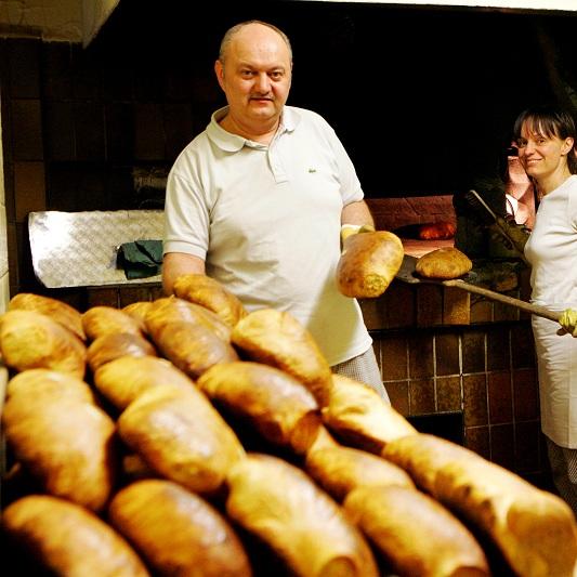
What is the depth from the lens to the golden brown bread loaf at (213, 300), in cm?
137.3
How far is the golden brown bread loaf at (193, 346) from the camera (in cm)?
107.5
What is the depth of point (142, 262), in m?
3.473
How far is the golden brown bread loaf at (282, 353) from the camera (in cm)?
109.2
